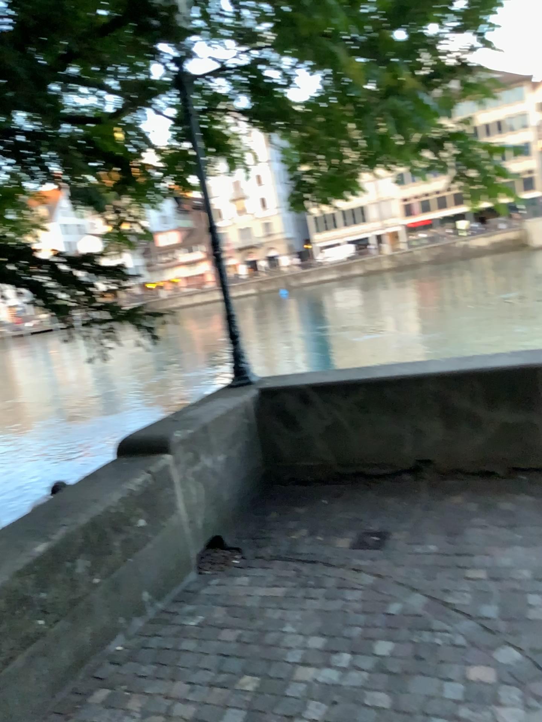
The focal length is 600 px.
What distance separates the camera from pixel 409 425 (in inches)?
159

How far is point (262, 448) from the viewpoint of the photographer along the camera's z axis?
4543 mm

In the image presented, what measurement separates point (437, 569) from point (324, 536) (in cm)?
82

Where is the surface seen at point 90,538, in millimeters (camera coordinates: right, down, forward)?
(-827, 857, 2750)

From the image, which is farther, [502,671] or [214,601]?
[214,601]

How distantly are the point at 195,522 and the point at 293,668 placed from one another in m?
1.32

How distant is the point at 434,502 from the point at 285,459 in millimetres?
1228

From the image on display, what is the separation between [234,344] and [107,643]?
8.11 feet

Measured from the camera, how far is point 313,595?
2953mm

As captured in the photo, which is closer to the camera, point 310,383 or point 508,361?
point 508,361

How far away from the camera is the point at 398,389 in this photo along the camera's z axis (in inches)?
159

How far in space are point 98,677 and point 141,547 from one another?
65 centimetres

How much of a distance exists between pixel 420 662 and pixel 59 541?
156 cm

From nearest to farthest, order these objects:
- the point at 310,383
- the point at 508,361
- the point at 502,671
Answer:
the point at 502,671, the point at 508,361, the point at 310,383

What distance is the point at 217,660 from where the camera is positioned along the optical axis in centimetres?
255

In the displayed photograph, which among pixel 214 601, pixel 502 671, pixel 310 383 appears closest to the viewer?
pixel 502 671

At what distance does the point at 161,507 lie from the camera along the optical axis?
3.26 metres

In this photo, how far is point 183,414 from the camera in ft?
12.9

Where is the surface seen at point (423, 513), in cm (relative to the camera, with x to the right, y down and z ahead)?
(92, 96, 358)

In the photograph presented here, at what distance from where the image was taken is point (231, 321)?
4.71 metres

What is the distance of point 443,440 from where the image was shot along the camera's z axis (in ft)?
13.0

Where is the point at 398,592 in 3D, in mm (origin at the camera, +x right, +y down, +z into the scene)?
(606, 1131, 2816)
